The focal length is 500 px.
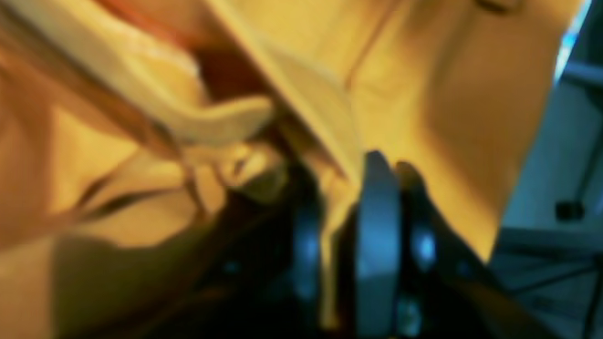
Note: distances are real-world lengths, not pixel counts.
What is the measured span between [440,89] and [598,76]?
1242mm

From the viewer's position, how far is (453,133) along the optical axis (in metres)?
0.196

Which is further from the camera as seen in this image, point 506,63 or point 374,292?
point 506,63

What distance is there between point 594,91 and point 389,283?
141.9cm

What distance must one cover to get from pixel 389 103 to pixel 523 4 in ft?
0.261

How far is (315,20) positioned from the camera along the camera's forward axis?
171 mm

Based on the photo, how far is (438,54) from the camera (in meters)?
0.197

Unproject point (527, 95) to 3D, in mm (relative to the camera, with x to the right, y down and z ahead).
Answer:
(97, -32, 207)

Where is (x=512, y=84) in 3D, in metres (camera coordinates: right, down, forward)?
(0.090, -0.036, 0.206)

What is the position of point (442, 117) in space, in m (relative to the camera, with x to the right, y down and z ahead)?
(0.057, -0.021, 0.195)

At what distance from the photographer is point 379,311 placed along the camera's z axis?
0.301ft

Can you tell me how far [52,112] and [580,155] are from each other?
4.515 ft

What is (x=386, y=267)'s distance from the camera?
0.091 metres

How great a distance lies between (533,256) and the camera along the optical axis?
24.8 cm

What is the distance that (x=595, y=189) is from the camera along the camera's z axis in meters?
1.242

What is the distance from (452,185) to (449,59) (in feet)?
0.166

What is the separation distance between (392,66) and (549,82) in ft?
0.253

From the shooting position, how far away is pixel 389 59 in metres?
0.191

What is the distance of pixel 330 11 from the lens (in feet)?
0.568
